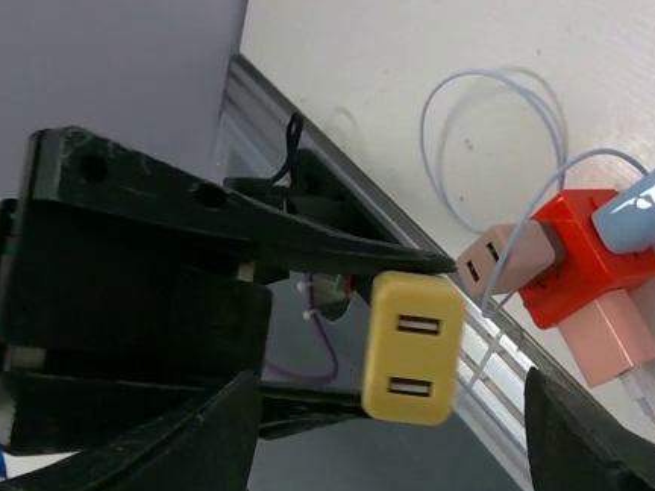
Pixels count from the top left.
Left/right direction to push the plug at <411, 349> to the red charger at <581, 258>: right.
Pushing the plug at <411, 349> to the pink charger at <611, 349> moves it, in depth from the camera, farther
Carrying the pink charger at <611, 349> to the plug at <411, 349> means a horizontal move to the left in the frame.
Considering only the image's vertical axis, the way the red charger at <581, 258> lies from the plug at <411, 349> is up.
Camera depth of the red charger at <581, 258> relative to the plug at <411, 349>: farther.
In image terms, the vertical direction the red charger at <581, 258> must move to reach the pink charger at <611, 349> is down.
